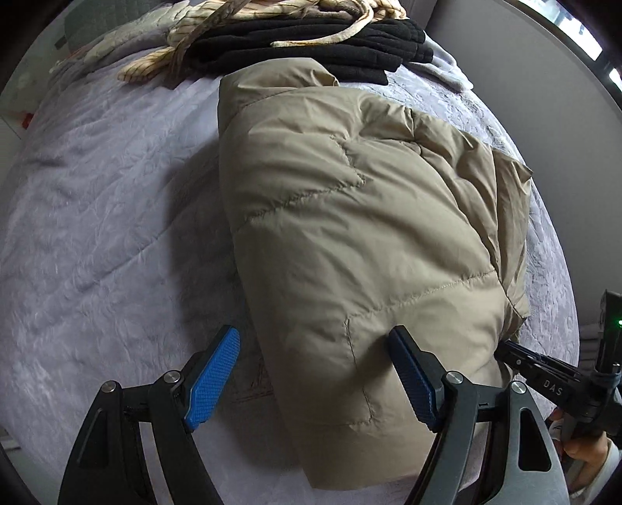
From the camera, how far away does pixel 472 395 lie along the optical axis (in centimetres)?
5.7

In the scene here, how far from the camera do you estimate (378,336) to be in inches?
4.49

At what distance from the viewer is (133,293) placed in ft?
0.70

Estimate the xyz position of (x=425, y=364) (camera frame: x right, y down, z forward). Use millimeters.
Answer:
(43, 39, 80)

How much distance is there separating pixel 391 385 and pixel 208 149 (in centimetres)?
33.1

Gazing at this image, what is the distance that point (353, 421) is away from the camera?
103 millimetres

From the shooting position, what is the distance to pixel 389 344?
11.1 centimetres

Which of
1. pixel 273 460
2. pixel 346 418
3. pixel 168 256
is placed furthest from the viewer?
pixel 168 256

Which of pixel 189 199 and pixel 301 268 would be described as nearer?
pixel 301 268

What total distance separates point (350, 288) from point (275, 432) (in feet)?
0.53

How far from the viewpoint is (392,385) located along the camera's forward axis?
10.7 cm

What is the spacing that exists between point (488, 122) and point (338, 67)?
0.939 feet

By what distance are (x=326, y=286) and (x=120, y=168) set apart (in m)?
0.40

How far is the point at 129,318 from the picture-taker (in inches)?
8.03

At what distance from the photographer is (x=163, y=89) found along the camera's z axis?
30.8 centimetres

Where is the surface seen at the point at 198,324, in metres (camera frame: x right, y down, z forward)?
(-0.113, 0.059, 0.208)

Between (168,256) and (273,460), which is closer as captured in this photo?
(273,460)
